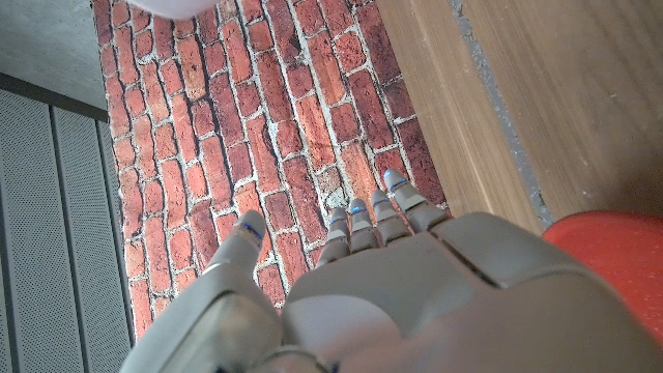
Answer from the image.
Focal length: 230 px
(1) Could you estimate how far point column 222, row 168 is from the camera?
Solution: ~59.8 cm
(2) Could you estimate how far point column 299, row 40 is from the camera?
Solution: ~60.0 cm
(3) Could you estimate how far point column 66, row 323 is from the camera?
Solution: ~101.0 cm
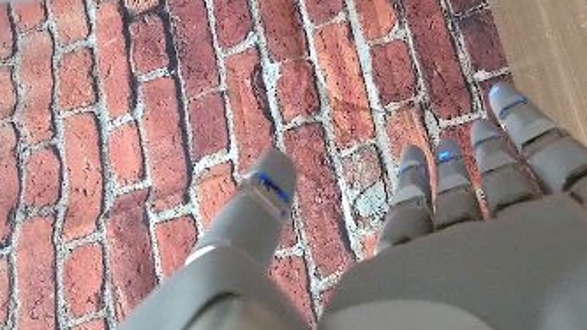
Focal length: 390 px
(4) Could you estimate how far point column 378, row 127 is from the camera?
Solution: ~52.7 cm
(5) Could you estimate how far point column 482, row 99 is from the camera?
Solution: ~47.8 cm
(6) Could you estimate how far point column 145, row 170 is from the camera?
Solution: ~64.8 cm
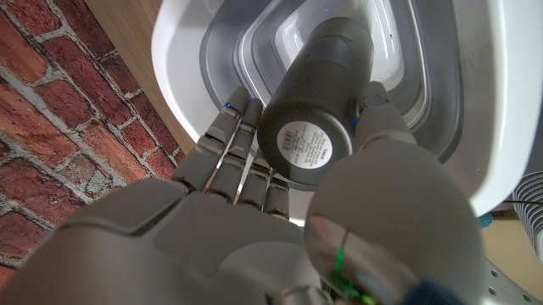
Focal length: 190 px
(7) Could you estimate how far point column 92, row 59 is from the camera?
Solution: ~43.1 cm
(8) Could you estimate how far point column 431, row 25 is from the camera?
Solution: ~13.3 cm
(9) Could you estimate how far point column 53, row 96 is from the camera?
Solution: ~38.3 cm
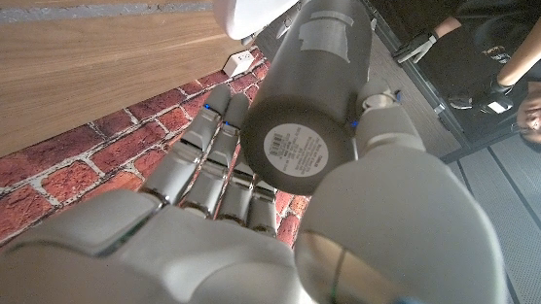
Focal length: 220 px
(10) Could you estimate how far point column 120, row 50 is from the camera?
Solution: ~42.5 cm
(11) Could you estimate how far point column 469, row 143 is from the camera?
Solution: ~176.1 cm
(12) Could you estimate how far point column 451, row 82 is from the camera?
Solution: ~171.0 cm
